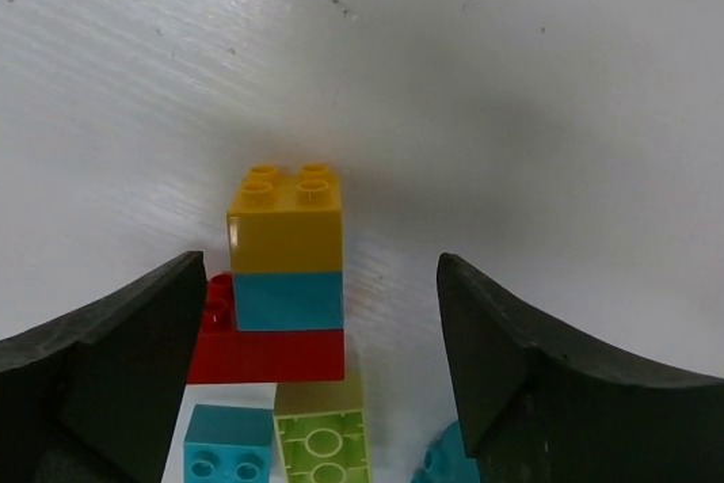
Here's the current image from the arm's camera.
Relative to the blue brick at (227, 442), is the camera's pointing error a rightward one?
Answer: yes
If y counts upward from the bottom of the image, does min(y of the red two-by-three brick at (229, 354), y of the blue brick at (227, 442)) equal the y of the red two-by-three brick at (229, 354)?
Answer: no
